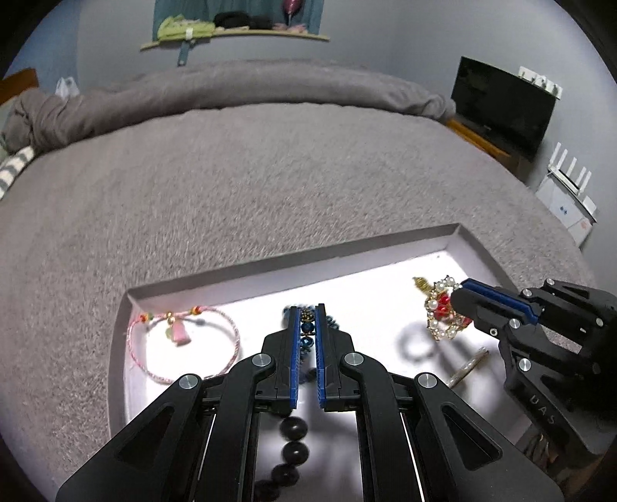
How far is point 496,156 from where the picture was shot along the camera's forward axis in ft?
2.88

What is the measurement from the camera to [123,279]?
16.3cm

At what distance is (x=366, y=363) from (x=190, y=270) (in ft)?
0.52

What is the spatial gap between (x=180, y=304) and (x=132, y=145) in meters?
0.42

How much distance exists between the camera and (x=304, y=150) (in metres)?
0.34

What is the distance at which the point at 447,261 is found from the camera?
8.18 inches

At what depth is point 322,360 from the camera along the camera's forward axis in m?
0.08

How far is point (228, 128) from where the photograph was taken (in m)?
0.40

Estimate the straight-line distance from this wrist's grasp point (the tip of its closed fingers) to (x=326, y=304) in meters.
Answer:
0.04

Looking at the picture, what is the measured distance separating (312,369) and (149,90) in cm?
72.2

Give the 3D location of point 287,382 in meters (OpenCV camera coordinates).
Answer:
(-0.007, 0.044, 0.074)

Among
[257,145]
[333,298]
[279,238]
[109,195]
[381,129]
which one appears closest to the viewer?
[333,298]

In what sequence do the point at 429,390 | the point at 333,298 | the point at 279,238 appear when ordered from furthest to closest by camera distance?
the point at 279,238 > the point at 333,298 > the point at 429,390

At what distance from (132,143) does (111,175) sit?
14.1cm

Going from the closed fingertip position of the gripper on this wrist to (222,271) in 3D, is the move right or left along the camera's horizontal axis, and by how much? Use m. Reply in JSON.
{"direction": "left", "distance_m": 0.054}

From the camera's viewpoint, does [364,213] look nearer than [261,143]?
Yes

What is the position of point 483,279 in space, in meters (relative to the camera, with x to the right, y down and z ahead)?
(0.163, 0.022, 0.177)

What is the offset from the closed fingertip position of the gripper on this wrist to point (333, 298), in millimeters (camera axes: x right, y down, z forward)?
(19, -3, 43)

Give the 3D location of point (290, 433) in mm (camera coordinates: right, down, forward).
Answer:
(-9, 93, 99)

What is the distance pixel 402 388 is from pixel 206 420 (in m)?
0.07

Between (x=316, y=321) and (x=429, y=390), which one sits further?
(x=316, y=321)

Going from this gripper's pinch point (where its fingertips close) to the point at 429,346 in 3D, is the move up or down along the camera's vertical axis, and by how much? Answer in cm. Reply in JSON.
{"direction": "down", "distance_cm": 3.2}

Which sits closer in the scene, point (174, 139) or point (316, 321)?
point (316, 321)

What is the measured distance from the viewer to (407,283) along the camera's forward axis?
0.613 ft

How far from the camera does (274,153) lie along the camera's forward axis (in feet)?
1.08

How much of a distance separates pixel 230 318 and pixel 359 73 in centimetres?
84.7

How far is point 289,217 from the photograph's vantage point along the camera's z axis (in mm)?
232
